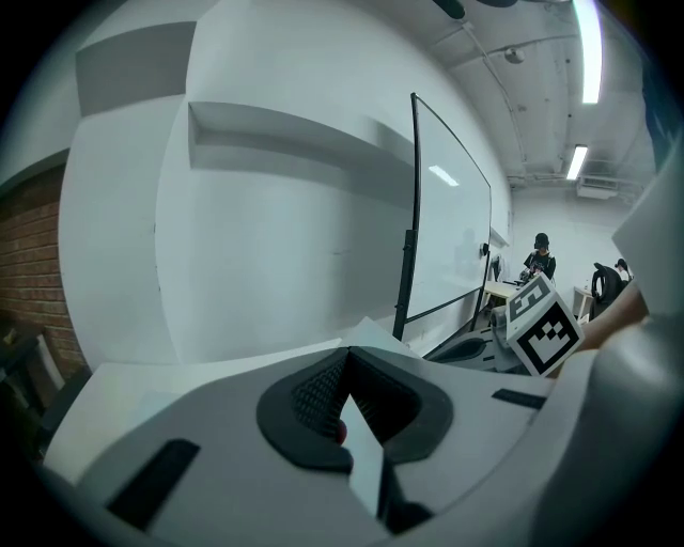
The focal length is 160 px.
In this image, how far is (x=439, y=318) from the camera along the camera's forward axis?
4.694ft

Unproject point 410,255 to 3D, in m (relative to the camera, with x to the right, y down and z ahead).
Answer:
(0.221, -0.051, 0.502)

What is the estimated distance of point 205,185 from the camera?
1.313 ft

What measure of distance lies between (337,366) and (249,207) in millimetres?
589

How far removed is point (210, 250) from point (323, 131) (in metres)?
0.560

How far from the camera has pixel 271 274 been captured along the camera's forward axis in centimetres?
57.5

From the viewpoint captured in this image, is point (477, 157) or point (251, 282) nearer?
point (251, 282)

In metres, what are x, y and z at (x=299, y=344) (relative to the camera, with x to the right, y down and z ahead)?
(-0.198, 0.335, 0.684)

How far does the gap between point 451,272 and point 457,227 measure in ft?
0.763

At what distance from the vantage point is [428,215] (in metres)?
0.526

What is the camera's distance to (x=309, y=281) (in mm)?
659

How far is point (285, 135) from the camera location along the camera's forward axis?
0.467 m

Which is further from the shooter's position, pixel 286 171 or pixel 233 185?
pixel 286 171

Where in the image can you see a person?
(540, 251)

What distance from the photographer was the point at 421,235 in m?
0.519

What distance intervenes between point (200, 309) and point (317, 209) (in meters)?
0.582

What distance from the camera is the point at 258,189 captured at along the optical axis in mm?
495

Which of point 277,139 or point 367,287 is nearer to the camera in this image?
point 277,139
